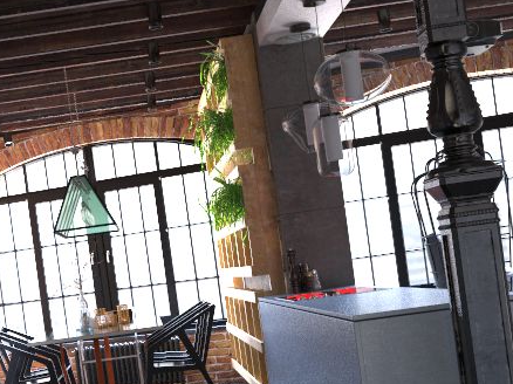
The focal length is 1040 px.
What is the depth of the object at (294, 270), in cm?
641.2
